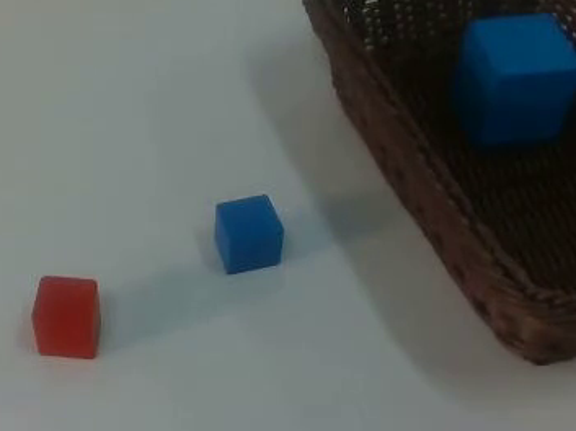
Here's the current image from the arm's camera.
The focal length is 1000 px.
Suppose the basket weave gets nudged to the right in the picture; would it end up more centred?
no
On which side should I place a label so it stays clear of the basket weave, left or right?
left
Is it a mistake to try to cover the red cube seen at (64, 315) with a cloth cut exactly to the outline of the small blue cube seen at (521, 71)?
no
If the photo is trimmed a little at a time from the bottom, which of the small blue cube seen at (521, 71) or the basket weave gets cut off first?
the basket weave
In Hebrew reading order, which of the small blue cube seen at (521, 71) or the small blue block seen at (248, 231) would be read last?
the small blue block
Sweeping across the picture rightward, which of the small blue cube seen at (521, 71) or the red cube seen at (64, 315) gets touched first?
the red cube
